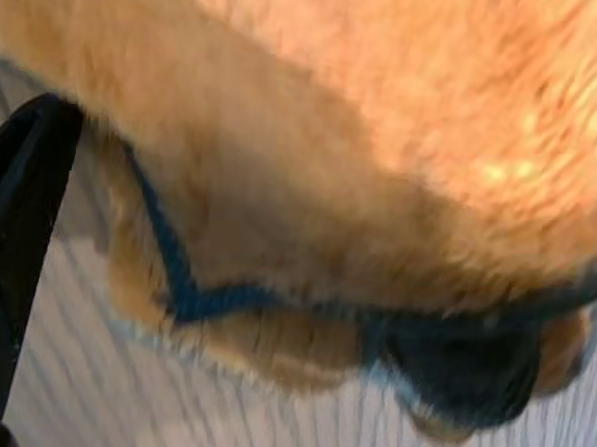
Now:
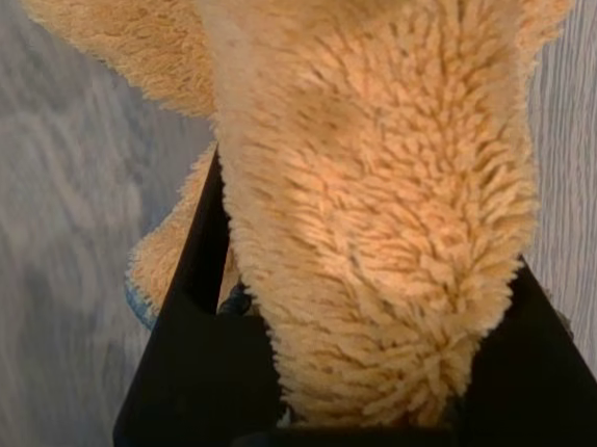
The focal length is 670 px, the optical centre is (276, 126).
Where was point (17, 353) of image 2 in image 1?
out of view
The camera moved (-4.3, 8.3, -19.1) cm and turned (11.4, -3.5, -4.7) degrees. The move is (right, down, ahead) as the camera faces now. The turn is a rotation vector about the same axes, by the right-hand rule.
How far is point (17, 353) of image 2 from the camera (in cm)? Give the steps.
In image 1: out of view, so can't triangulate
Depth ≈ 39.7 cm
